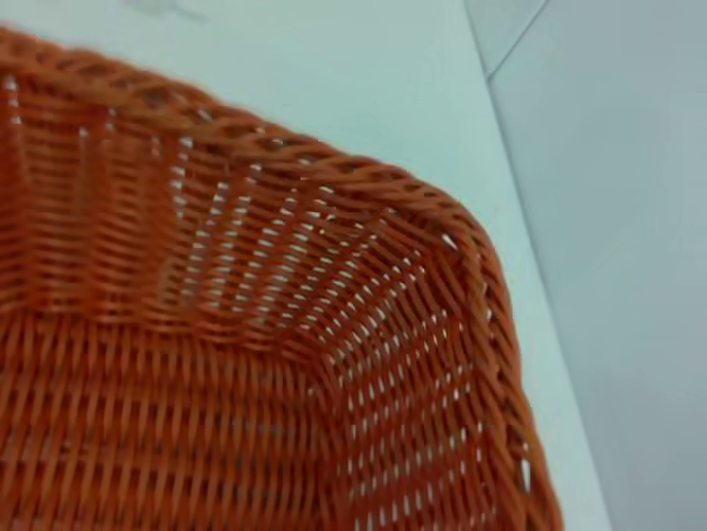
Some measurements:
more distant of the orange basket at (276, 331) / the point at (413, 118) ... point at (413, 118)
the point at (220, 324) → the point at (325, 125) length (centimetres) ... 18.9
